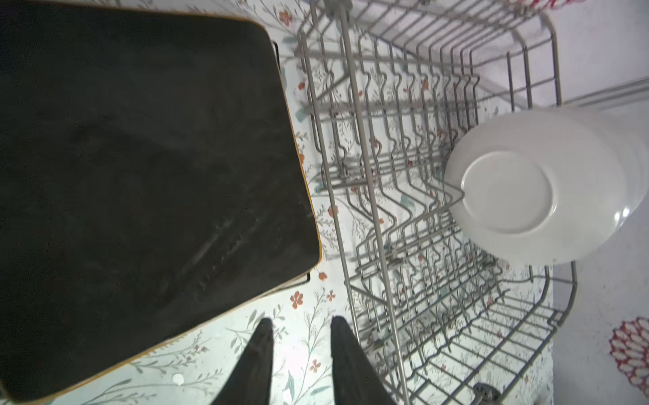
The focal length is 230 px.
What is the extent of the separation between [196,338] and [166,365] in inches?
1.14

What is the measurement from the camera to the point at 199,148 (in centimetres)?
16.4

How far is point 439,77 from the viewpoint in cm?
36.5

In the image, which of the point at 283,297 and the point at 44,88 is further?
the point at 283,297

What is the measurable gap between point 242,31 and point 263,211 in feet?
0.44

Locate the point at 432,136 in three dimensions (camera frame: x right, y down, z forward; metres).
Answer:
(0.202, -0.096, 0.357)

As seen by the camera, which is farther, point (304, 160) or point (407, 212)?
point (407, 212)

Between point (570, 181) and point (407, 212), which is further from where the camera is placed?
point (407, 212)

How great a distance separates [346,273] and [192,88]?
209 mm

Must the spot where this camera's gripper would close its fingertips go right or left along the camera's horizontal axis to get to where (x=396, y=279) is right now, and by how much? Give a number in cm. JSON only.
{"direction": "right", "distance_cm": 13.1}

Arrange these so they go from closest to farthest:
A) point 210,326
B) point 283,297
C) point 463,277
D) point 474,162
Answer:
point 210,326, point 283,297, point 474,162, point 463,277

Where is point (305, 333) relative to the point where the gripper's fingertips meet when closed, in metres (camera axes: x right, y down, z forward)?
(0.001, 0.091, 0.165)

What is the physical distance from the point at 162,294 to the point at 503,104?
0.62 m

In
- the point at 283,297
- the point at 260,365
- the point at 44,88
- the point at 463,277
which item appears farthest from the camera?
the point at 463,277

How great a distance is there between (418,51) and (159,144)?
0.37 m

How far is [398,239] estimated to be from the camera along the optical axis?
1.061ft

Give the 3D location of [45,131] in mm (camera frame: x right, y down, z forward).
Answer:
(-147, -37, 128)

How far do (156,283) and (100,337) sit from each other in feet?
0.13

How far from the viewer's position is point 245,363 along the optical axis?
0.230 feet

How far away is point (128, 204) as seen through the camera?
0.476 ft

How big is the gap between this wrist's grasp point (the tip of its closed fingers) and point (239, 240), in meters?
0.10

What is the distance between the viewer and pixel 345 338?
0.255 feet

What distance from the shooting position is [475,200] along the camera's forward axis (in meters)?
0.32

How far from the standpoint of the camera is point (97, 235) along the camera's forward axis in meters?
0.14

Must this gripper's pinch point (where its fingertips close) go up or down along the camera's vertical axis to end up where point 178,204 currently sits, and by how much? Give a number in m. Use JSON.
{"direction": "up", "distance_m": 0.049}

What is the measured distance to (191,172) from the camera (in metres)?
0.16

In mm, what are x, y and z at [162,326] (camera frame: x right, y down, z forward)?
(-94, 79, 151)
